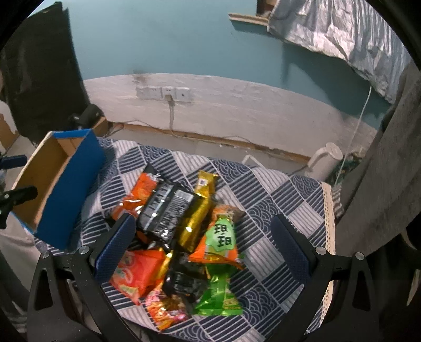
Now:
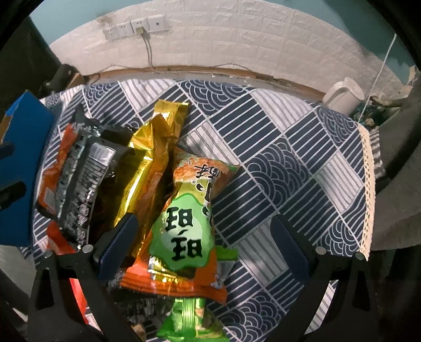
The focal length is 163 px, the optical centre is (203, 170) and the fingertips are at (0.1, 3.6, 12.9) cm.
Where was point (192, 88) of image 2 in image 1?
[219, 165]
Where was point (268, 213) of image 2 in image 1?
[260, 237]
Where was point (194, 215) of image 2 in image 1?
[227, 227]
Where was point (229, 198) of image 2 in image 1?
[238, 228]
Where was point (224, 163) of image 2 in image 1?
[237, 208]
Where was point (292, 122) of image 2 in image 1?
[275, 187]
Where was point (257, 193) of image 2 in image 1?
[254, 226]
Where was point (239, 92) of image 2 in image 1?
[246, 169]
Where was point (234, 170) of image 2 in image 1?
[241, 213]
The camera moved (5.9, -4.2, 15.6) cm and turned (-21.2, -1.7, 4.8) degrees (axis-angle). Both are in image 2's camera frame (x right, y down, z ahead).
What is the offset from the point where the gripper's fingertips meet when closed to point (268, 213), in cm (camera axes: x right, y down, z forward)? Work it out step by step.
Match in image 1: (260, 237)
Lens distortion: too large to triangulate
Depth by eye: about 18.4 cm
Right of the camera: about 8.0 cm
Down from the camera: about 5.3 cm
From the fingertips = (right, down, depth) - fingertips = (8.0, 5.3, 18.4) - (0.1, 3.6, 12.9) = (7.9, 1.7, 5.5) cm
Is that point where the fingertips would close? no
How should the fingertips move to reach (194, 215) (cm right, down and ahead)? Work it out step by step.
Match in image 1: (227, 227)
Lens distortion: too large to triangulate
Depth by eye: about 11.8 cm
Right of the camera: about -0.7 cm
Down from the camera: about 3.4 cm
From the fingertips = (right, down, depth) - fingertips = (-0.7, 3.4, 11.8) - (0.1, 3.6, 12.9) = (-0.8, -0.2, -1.1) cm
Is that point where the fingertips would close? yes
